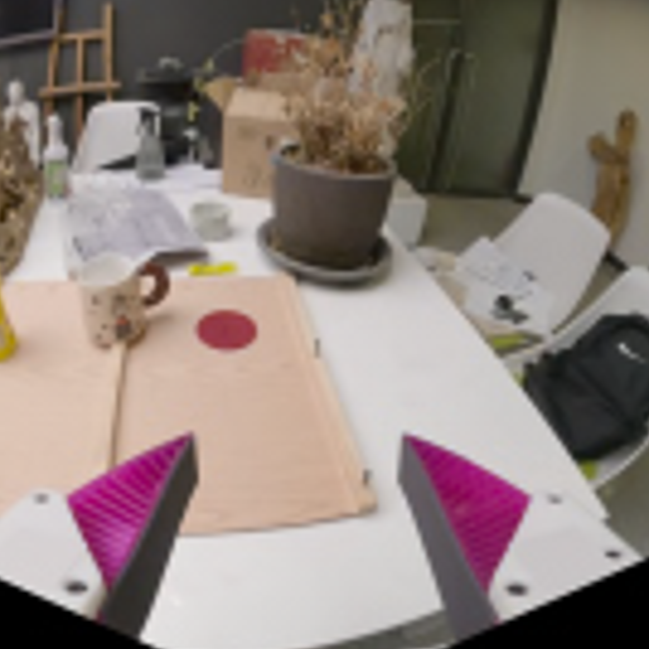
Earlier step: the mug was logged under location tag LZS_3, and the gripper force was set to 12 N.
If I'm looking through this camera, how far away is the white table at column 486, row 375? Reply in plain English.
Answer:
Along the camera's viewing axis, the white table at column 486, row 375 is 0.64 m out.
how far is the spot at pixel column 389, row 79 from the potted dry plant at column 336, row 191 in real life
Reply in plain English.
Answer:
The real-world distance between the potted dry plant at column 336, row 191 and the spot at pixel column 389, row 79 is approximately 1.67 m.
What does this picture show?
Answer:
It shows a gripper's view of a cluttered white table in a studio-like room.
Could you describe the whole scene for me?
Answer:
A gripper with two magenta-lined fingers reaches over a white table holding a tan board, a patterned mug and a dried plant in a grey pot. Papers, bottles and a cardboard box sit toward the back of the table. White chairs stand around it, one with a black backpack on it, and a wooden easel is in the background.
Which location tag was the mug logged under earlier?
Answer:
LZS_3
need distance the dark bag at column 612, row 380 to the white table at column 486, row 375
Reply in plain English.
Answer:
A straight line from the dark bag at column 612, row 380 to the white table at column 486, row 375 would be 0.51 m long.
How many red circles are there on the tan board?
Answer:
There is one red circle.
